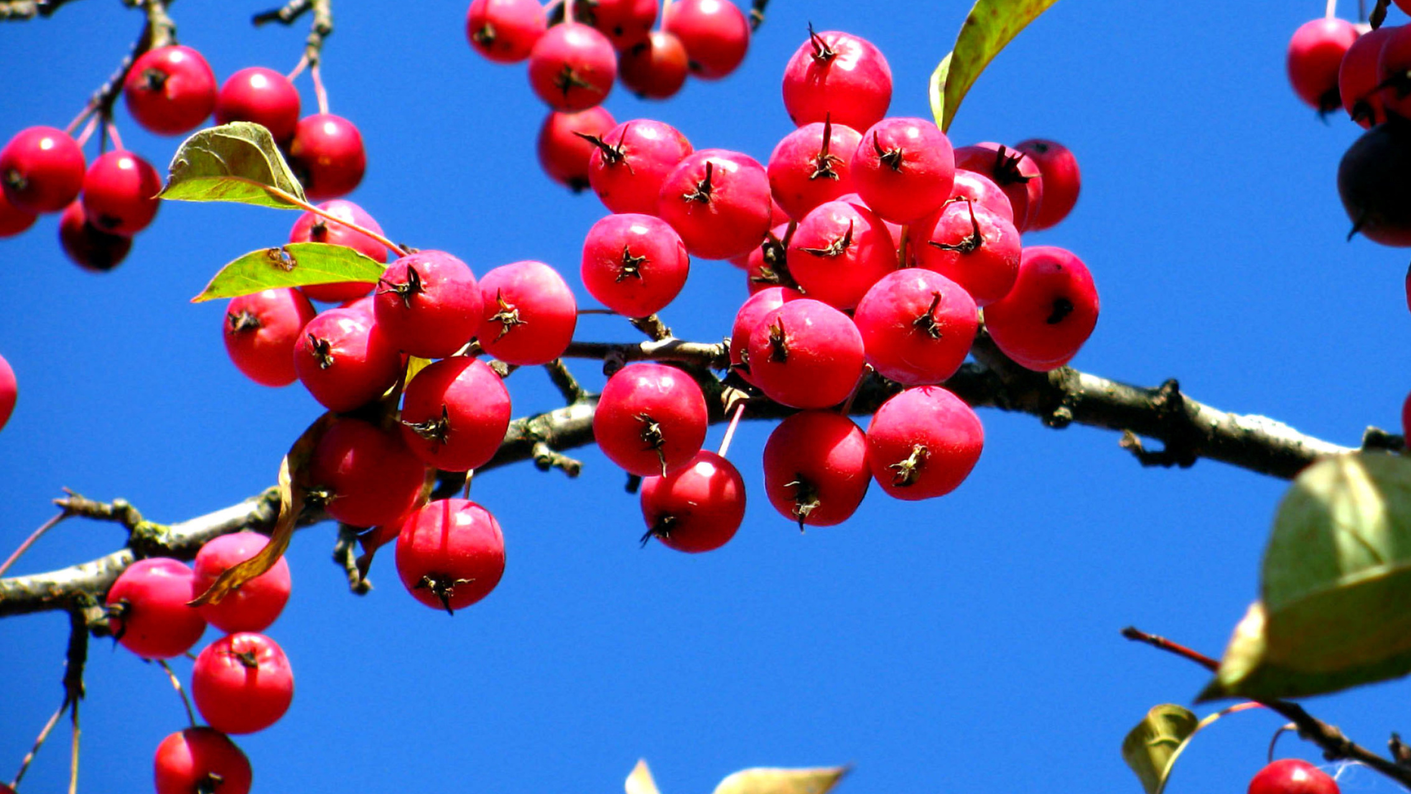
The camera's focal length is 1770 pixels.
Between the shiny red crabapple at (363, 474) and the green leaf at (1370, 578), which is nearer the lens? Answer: The green leaf
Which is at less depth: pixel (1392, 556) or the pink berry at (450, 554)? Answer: Pixel (1392, 556)
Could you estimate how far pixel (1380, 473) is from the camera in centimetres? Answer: 15 centimeters
